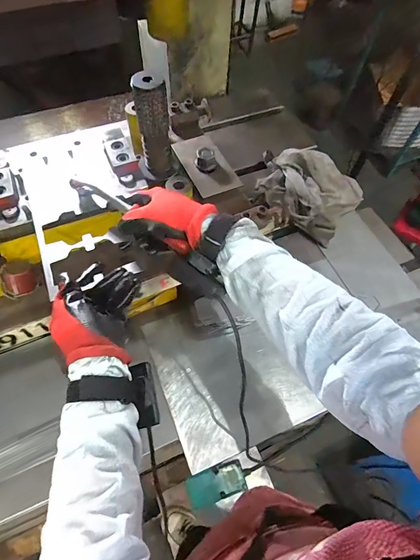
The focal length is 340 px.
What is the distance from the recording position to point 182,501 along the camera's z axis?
1.157 meters

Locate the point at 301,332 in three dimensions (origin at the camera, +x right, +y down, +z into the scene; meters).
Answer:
(0.089, 0.051, 0.333)

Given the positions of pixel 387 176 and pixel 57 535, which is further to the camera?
pixel 387 176

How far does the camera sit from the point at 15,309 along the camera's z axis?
52.0 centimetres

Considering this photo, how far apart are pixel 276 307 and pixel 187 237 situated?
0.428 feet

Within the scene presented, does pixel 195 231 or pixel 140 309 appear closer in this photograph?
pixel 195 231

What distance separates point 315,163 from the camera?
31.15 inches

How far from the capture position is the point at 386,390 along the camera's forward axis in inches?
10.42

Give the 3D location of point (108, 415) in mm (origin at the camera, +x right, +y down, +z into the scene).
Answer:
(-96, 129, 328)

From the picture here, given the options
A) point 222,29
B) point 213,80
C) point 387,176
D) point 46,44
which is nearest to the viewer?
point 46,44

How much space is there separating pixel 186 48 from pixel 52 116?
675 mm

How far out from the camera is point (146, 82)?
1.536 ft

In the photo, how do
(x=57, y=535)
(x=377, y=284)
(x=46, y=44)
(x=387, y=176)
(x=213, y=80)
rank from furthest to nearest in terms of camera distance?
1. (x=387, y=176)
2. (x=213, y=80)
3. (x=377, y=284)
4. (x=46, y=44)
5. (x=57, y=535)

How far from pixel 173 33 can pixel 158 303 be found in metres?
0.412

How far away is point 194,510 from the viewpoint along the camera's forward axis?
1.142m

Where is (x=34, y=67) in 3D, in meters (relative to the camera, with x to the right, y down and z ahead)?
(-0.932, -1.129, 1.830)

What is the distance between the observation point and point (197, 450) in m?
0.538

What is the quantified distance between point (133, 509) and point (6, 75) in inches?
87.53

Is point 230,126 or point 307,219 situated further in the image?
point 230,126

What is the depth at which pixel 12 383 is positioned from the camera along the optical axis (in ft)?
1.665

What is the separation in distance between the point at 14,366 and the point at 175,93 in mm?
797

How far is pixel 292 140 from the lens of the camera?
1016 mm

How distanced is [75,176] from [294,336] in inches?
14.80
